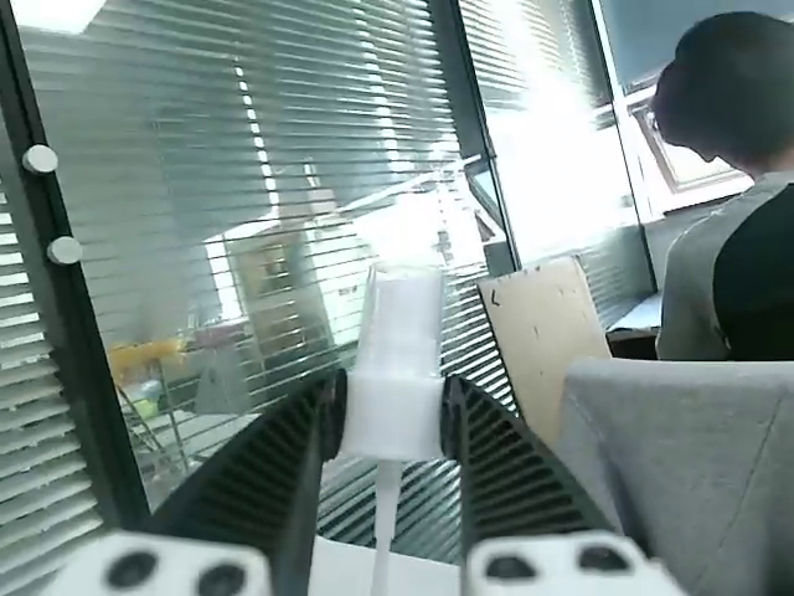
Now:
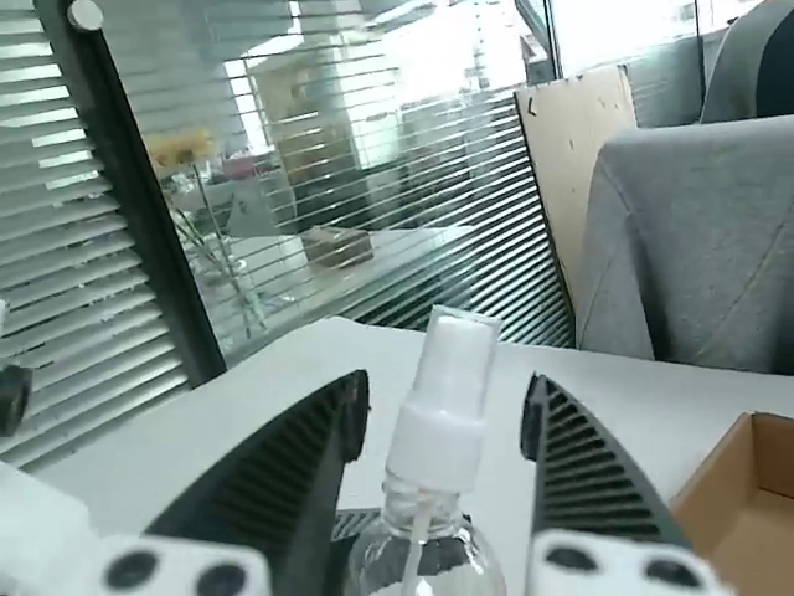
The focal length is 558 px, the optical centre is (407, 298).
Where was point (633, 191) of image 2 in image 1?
[600, 421]
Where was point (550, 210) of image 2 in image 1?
[520, 394]
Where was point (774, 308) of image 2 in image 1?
[759, 545]
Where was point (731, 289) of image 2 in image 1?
[713, 524]
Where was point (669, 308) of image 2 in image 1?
[653, 539]
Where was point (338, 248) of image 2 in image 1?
hidden
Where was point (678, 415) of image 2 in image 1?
out of view
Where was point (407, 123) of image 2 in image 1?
hidden
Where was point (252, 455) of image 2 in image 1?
on the gripper
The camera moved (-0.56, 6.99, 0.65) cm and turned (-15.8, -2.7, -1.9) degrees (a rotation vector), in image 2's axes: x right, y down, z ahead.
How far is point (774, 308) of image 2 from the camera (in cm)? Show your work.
Same point in image 1: (759, 545)
Lens distortion: small
With the camera's turn undone = (759, 545) rotated by (15.8, 2.7, 1.9) degrees = (761, 393)
Shift in y = 393 − 308 = 85 px
Pixels from centre = 393 − 298 = 95 px
Depth = (focal length × move down − pixels from centre × move ahead) / shift = (558 × 6.99 − 95 × 0.65) / 85 = (3900.42 − 61.75) / 85 = 3838.67 / 85 = 45.2 cm
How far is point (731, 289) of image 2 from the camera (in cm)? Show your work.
Same point in image 1: (713, 524)
Lens distortion: small
With the camera's turn undone = (713, 524) rotated by (15.8, 2.7, 1.9) degrees = (720, 372)
Shift in y = 372 − 289 = 83 px
Pixels from centre = 372 − 298 = 74 px
Depth = (focal length × move down − pixels from centre × move ahead) / shift = (558 × 6.99 − 74 × 0.65) / 83 = (3900.42 − 48.1) / 83 = 3852.32 / 83 = 46.4 cm
